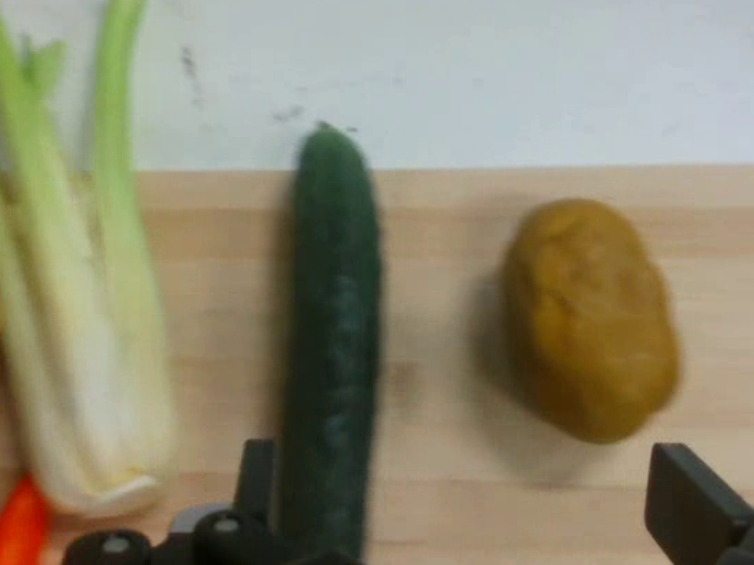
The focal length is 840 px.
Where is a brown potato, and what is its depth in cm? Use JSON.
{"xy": [591, 319], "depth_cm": 29.2}
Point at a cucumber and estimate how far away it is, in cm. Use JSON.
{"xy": [334, 342], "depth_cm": 31.4}
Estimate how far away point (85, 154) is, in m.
0.41
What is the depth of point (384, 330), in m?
0.36
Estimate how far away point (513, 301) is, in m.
0.32
